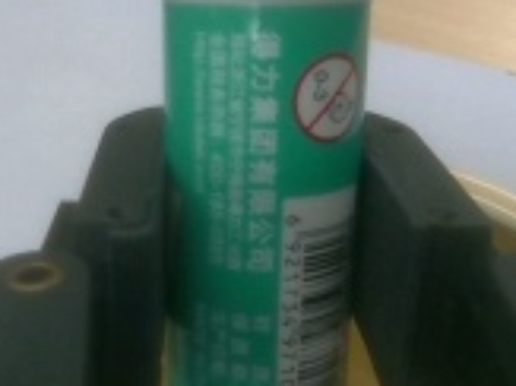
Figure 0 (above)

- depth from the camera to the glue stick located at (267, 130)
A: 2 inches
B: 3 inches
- B
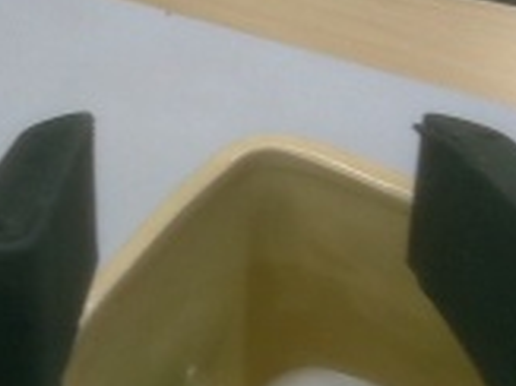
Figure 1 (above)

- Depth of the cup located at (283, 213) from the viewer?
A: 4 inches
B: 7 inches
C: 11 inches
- B
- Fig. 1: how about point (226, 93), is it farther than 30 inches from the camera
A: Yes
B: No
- B
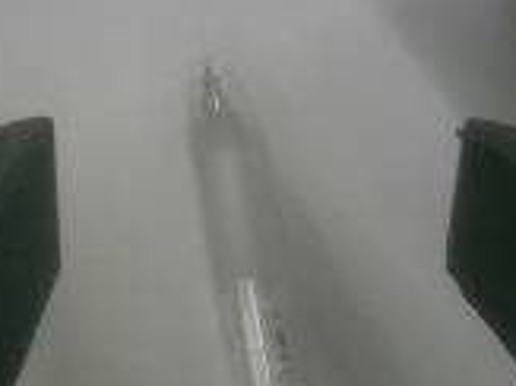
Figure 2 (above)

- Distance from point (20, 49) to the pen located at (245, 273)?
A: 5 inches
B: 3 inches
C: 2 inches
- B
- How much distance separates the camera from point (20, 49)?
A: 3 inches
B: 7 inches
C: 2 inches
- B
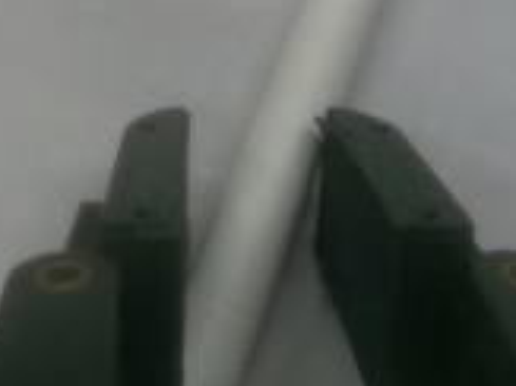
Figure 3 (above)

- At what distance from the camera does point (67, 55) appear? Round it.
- 5 inches
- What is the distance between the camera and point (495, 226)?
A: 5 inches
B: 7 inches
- A
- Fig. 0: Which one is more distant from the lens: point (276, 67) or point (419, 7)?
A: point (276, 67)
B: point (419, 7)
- B
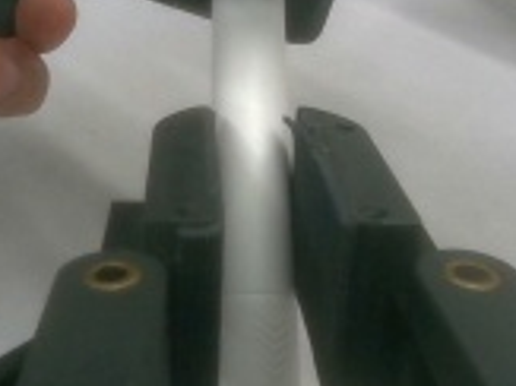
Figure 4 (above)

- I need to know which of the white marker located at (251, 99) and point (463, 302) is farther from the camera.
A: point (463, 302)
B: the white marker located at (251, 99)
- B
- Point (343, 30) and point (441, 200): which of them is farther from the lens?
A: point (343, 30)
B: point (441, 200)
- A
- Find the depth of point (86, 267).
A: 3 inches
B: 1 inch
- A
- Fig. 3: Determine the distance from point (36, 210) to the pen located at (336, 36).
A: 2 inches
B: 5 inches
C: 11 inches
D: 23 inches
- A
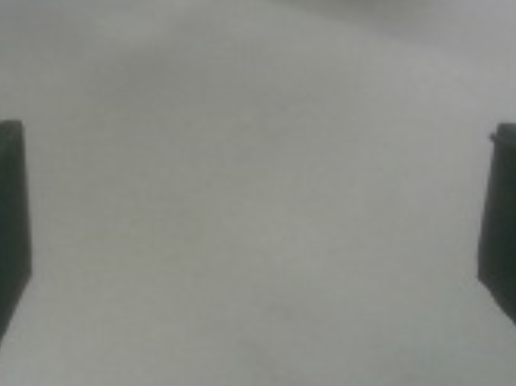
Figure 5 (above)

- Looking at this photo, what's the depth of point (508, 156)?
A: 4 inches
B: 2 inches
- A
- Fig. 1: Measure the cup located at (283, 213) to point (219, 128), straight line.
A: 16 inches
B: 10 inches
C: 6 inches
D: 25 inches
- C
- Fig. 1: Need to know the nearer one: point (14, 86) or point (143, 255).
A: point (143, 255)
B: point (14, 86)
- A
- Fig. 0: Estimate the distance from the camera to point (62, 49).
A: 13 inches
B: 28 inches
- A
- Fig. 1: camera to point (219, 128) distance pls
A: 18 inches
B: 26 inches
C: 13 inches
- C
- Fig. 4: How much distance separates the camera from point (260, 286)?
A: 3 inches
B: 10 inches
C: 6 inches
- A
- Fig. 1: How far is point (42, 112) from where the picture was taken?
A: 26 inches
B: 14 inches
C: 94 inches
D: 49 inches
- B
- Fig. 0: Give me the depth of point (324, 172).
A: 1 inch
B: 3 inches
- B
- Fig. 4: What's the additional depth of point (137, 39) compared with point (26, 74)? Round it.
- 4 inches
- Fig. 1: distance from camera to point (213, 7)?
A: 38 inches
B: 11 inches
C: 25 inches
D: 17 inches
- D
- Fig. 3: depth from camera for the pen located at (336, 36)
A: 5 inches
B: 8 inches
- A
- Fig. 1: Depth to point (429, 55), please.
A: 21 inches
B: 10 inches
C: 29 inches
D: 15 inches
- D
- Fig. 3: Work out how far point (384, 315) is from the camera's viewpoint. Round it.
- 3 inches
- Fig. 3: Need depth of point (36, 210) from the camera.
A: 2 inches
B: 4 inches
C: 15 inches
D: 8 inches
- B
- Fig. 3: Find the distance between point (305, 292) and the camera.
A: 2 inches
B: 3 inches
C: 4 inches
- C
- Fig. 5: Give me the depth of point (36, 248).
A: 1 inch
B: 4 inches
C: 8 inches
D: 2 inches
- C
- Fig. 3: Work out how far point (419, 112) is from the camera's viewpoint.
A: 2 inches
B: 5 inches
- B
